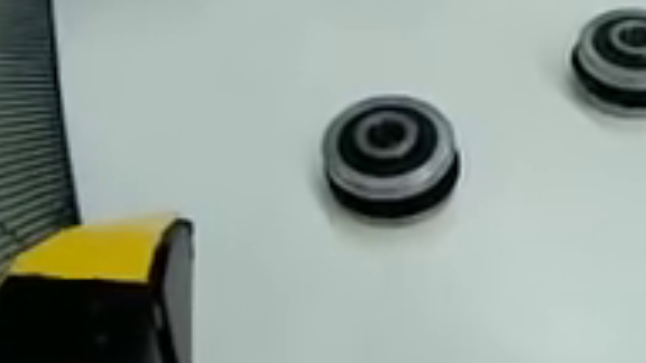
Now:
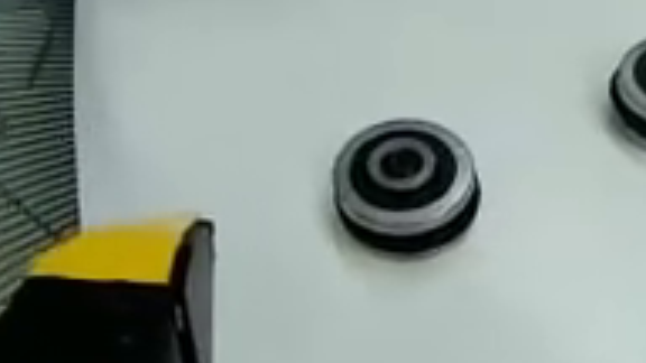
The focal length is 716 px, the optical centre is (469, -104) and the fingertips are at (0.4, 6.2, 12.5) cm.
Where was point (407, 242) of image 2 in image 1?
[393, 207]
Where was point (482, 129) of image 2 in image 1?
[457, 100]
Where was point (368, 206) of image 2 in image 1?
[356, 174]
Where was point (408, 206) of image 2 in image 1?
[394, 173]
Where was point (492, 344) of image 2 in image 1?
[481, 297]
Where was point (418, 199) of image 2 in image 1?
[403, 167]
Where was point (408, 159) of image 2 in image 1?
[392, 130]
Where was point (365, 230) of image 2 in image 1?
[353, 197]
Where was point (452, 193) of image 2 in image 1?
[434, 160]
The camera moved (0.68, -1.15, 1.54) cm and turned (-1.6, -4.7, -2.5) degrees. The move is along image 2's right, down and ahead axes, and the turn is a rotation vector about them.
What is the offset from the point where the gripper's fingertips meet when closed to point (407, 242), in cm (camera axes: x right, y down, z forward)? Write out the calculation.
Match in image 1: (393, 207)
Lens distortion: too large to triangulate
Estimated depth ≈ 18.0 cm
Right of the camera ≈ -1.7 cm
Down from the camera ≈ 9.5 cm
Offset = (right, down, depth) - fingertips = (-1.7, 9.5, 18.0) - (0.4, 6.2, 12.5) = (-2.1, 3.3, 5.5) cm
Is that point where the fingertips would close? no
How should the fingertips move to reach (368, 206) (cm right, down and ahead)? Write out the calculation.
Match in image 1: (356, 174)
Lens distortion: too large to triangulate
Estimated depth ≈ 18.2 cm
Right of the camera ≈ -2.8 cm
Down from the camera ≈ 8.5 cm
Offset = (right, down, depth) - fingertips = (-2.8, 8.5, 18.2) - (0.4, 6.2, 12.5) = (-3.2, 2.3, 5.7) cm
Is that point where the fingertips would close? no
